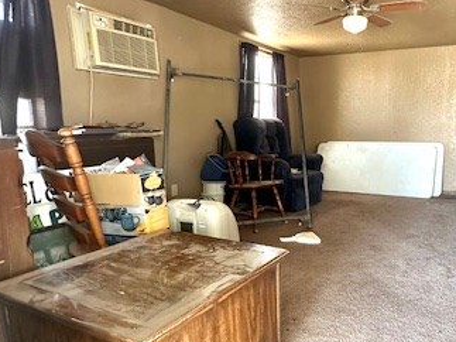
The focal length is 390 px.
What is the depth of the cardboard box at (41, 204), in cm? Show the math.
Edges: (33, 172), (48, 228)
Actual size: about 28.3 cm
Apparent size = sqrt((48 - 33)^2 + (228 - 172)^2) = 58 px
Distance from the camera = focal length * actual size / apparent size = 390 * 28.3 / 58 = 190.3 cm
